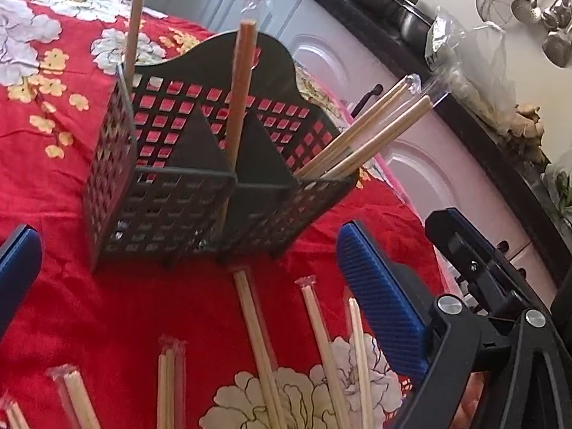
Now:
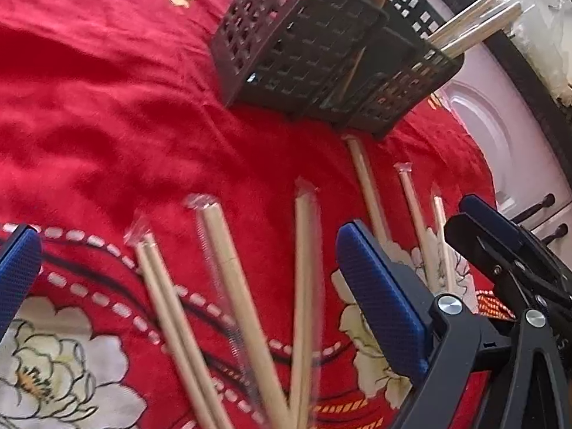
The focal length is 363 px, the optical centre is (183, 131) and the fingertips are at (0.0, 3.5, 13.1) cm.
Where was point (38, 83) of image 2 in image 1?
out of view
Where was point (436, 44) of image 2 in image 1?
[321, 169]
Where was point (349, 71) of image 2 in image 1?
[216, 220]
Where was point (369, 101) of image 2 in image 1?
[252, 235]
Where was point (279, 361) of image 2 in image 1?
out of view
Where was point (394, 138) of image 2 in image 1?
[295, 252]
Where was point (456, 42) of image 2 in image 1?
[347, 160]
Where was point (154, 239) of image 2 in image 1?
[19, 407]
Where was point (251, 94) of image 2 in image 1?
[114, 256]
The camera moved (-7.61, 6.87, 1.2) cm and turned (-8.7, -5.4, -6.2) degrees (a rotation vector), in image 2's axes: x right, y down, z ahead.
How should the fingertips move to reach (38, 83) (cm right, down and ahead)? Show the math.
In image 1: out of view, so can't triangulate
Depth ≈ 17.8 cm
Right of the camera ≈ -7.6 cm
Down from the camera ≈ -2.5 cm
From the fingertips = (right, down, depth) - fingertips = (-7.6, -2.5, 17.8) - (0.0, 3.5, 13.1) = (-7.6, -6.0, 4.7) cm
Between the fingers? no
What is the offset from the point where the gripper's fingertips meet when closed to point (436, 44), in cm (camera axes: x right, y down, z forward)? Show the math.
In image 1: (321, 169)
Lens distortion: too large to triangulate
Depth ≈ 23.6 cm
Right of the camera ≈ 20.6 cm
Down from the camera ≈ -7.0 cm
From the fingertips = (right, down, depth) - fingertips = (20.6, -7.0, 23.6) - (0.0, 3.5, 13.1) = (20.6, -10.5, 10.5) cm
Between the fingers? no
